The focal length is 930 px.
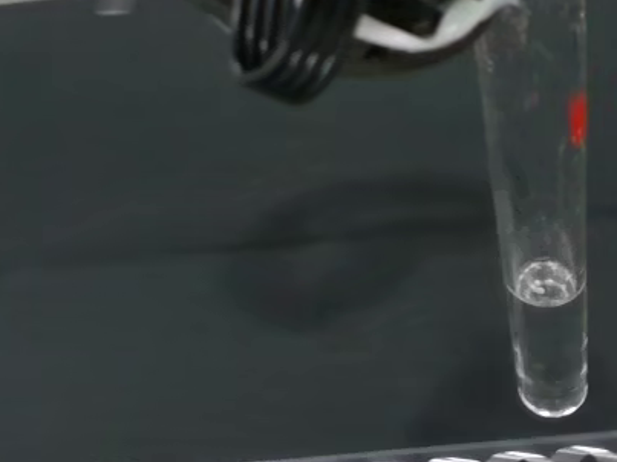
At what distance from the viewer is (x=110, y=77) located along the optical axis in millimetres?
710

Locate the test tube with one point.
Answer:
(542, 205)

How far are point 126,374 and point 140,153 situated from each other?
0.619 ft

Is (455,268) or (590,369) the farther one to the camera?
(455,268)

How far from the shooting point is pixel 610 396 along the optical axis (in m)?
0.437

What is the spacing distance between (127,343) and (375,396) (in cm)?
14.3

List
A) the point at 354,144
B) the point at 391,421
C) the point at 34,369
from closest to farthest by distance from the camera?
the point at 391,421 < the point at 34,369 < the point at 354,144

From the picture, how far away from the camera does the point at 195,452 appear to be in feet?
1.489

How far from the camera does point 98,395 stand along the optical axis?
49.0 centimetres

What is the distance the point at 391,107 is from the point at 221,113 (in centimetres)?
11.9

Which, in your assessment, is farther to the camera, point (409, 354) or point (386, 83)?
point (386, 83)

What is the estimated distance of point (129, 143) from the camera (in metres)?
0.646

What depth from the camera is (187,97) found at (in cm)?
67.5

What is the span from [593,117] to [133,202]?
0.969 ft

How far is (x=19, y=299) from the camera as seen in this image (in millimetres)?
552

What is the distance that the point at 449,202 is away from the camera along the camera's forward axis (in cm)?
55.1

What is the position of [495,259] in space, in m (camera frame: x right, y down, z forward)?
(0.103, 0.016, 0.512)

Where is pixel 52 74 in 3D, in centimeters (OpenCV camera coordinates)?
(-19.5, -12.0, 72.7)
